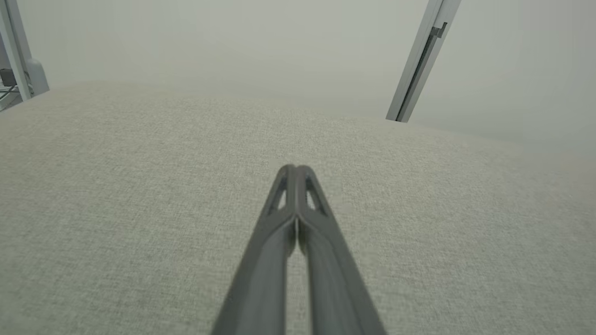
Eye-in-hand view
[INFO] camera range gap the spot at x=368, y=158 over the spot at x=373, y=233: 3.7 in.
